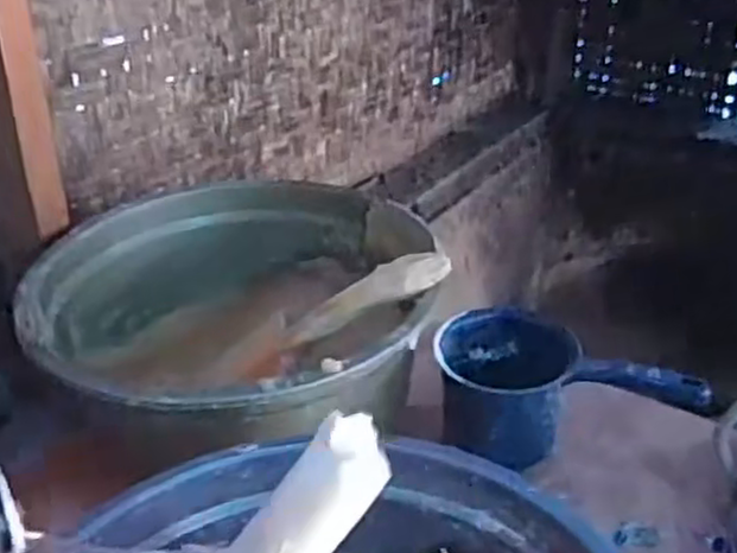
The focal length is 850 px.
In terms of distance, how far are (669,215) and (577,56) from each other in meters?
0.465

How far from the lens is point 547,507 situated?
1.880 ft

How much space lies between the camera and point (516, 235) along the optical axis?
207.4 cm

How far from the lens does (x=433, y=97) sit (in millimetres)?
1801

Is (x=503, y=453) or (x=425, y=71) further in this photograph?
(x=425, y=71)

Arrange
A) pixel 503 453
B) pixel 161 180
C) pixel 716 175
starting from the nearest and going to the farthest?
1. pixel 503 453
2. pixel 161 180
3. pixel 716 175

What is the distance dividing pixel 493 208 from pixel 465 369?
1.060 metres

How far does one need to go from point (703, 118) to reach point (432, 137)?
66.4cm

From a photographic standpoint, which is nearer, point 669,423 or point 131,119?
point 669,423

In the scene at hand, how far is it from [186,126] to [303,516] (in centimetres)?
96.7

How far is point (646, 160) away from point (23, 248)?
5.248 ft

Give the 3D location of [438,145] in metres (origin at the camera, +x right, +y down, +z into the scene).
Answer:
(0.149, -0.273, 1.801)

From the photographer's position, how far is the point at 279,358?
85.7cm

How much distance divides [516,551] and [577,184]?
1.705 metres

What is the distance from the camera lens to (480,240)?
6.293ft

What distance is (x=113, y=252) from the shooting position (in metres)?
0.969

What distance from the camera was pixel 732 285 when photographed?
7.110 ft

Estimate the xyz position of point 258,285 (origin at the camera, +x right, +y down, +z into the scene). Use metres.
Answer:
(-0.137, 0.012, 1.077)

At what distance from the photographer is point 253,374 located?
865 millimetres

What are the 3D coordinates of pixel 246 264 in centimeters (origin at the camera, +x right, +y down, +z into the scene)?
(-14.9, -1.4, 106.4)

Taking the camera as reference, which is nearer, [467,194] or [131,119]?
[131,119]

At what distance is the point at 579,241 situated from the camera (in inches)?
86.36

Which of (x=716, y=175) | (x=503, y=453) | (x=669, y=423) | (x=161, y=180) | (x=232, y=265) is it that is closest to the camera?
(x=503, y=453)
